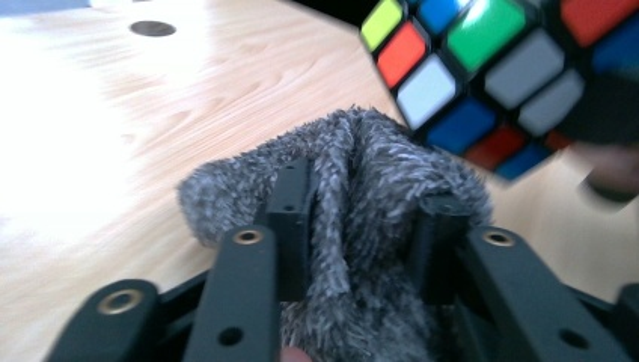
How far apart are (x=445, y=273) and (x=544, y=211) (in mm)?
237

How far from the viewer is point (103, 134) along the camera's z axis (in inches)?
9.18

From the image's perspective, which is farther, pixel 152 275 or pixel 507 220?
pixel 507 220

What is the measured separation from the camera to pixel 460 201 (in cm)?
8.0

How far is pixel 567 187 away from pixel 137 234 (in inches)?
13.61

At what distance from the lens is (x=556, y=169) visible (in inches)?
12.35

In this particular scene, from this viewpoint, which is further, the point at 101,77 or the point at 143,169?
the point at 101,77

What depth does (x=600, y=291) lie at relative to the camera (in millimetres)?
212

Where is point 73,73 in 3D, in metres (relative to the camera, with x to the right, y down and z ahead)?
(-0.215, -0.094, 0.283)

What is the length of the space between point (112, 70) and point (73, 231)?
0.187 meters

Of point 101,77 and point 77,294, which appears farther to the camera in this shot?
point 101,77

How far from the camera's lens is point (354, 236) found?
0.091 meters

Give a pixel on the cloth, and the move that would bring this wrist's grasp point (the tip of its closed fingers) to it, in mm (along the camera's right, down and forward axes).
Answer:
[362,174], offset (2, -4, -18)

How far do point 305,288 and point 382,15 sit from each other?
9.1 centimetres

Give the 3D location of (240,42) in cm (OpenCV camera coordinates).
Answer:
(-9.4, -16.5, 39.0)

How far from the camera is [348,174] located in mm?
96

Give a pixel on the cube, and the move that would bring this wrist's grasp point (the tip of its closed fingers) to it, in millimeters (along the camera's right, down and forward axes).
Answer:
[481, 74], offset (28, -27, -35)

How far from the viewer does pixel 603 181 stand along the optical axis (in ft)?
0.562

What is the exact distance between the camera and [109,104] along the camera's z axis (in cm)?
26.0
